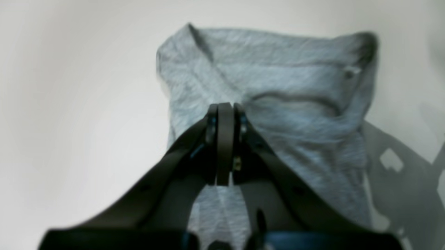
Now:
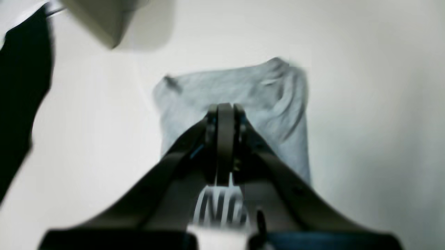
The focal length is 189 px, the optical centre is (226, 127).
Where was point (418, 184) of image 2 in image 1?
hidden
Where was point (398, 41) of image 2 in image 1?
[282, 9]
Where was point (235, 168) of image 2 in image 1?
on the gripper
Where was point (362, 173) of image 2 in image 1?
hidden
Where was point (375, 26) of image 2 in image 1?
out of view
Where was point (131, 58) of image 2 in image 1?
out of view
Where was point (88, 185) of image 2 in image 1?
out of view
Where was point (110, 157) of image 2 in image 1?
out of view
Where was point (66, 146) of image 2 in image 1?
out of view
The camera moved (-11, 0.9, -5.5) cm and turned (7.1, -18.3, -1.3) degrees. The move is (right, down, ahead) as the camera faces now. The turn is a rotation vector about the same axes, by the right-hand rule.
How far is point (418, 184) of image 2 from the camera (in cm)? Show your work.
In image 1: hidden, so can't triangulate
Depth ≈ 20.3 cm
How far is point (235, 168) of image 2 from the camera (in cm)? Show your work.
In image 1: it moves with the camera, so can't triangulate
Depth ≈ 9.9 cm
